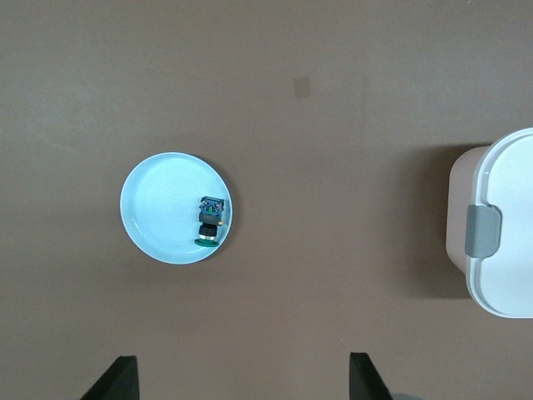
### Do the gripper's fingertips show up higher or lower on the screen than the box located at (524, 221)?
lower

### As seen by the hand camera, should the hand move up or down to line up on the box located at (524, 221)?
up

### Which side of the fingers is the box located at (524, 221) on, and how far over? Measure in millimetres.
326 mm to the right

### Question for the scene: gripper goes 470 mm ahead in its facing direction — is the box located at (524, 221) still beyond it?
nope

